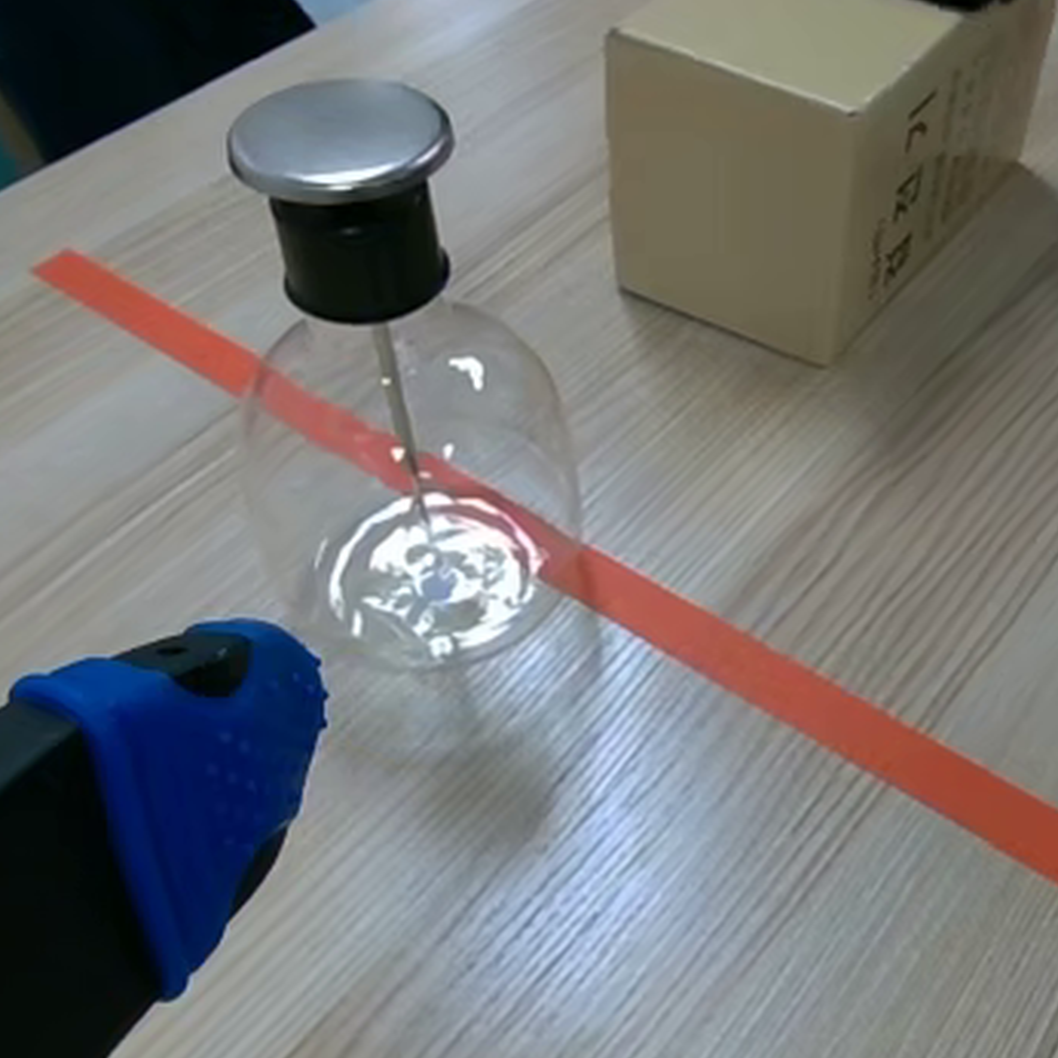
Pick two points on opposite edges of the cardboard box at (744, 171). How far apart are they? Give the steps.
Real span ≈ 14.1 cm
Edges: (632, 288), (910, 0)
Span in the image = √((910 − 632)² + (288 − 0)²) = 400 px
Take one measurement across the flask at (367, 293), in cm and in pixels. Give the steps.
Real span ≈ 15.7 cm
Edges: (321, 83), (451, 665)
Span in the image = √((451 − 321)² + (665 − 83)²) = 596 px
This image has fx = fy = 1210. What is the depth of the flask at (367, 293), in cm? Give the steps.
Distance = focal length × real span / span in the image = 1210 × 15.7 / 596 = 31.9 cm
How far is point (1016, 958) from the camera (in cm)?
30.5
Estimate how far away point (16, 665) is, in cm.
36.1
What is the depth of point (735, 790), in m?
0.335
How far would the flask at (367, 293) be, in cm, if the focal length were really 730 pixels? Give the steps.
Distance = focal length × real span / span in the image = 730 × 15.7 / 596 = 19.2 cm
